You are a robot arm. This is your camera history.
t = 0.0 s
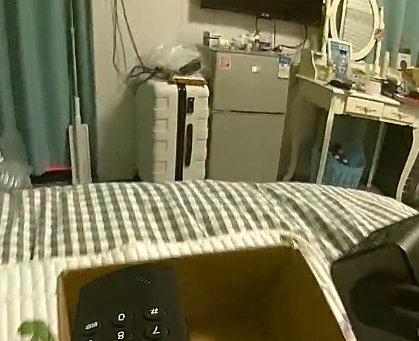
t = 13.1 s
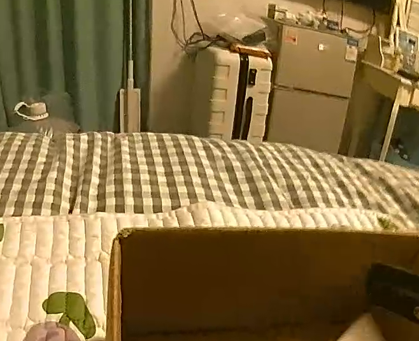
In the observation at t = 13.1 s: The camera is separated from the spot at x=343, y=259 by 0.25 m.
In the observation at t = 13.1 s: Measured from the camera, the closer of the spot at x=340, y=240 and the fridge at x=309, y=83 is the spot at x=340, y=240.
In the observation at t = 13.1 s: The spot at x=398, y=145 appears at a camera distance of 2.13 m.
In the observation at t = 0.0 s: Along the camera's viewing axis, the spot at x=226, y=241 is 0.52 m out.
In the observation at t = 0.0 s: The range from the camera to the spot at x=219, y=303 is 0.37 m.
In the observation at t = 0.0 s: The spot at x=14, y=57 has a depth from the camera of 1.92 m.
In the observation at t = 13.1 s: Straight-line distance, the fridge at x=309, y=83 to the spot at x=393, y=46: 0.63 m.
